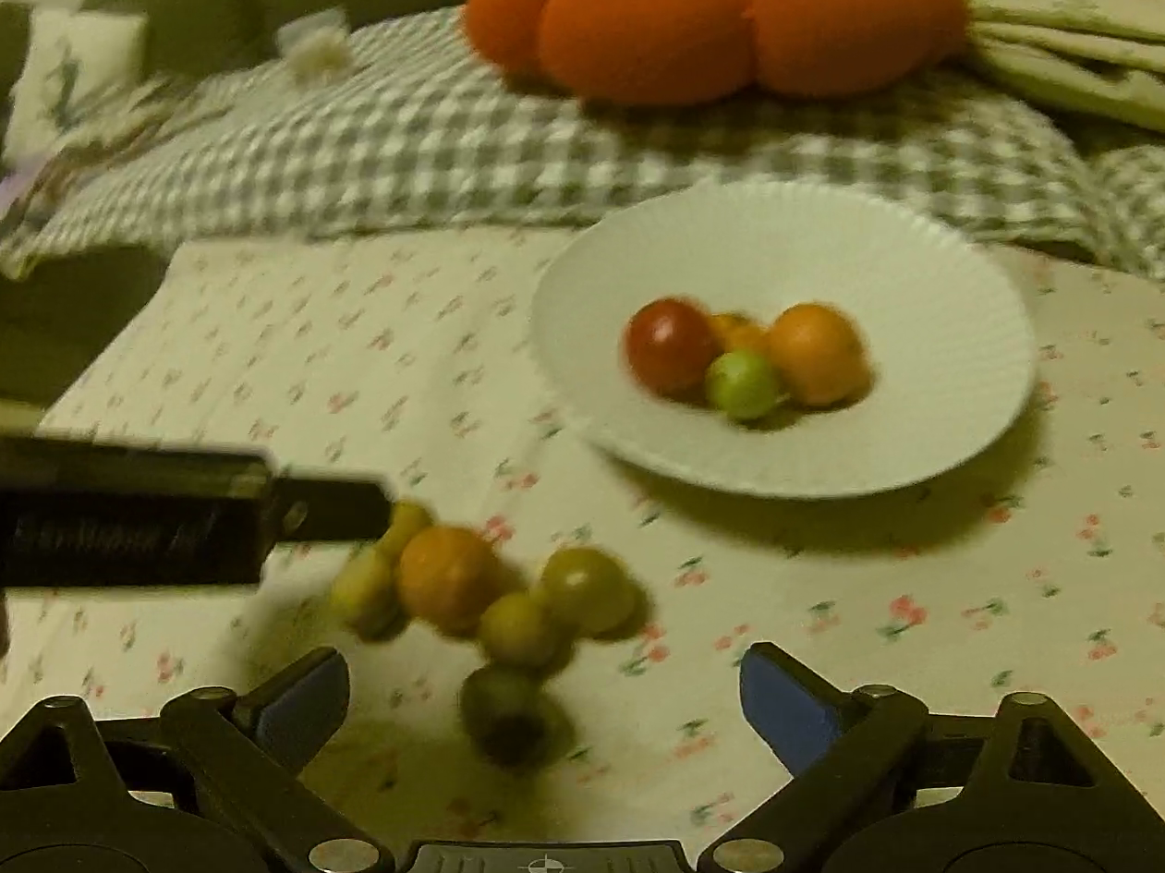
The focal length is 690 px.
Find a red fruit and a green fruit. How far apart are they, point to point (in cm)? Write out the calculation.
Red fruit: at (673, 344), depth ≈ 25.0 cm
Green fruit: at (744, 386), depth ≈ 23.8 cm
Gap across the image ≈ 2.9 cm
Depth gap = 25.0 - 23.8 = 1.2 cm
Total distance = √(gap across the image² + depth gap²) = √(2.9² + 1.2²) = 3.1 cm
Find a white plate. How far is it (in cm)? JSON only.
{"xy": [940, 315], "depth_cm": 26.2}
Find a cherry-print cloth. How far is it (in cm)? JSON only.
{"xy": [1103, 561], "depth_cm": 19.6}
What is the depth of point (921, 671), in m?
0.192
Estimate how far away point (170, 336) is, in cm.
43.6
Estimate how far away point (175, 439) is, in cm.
35.4
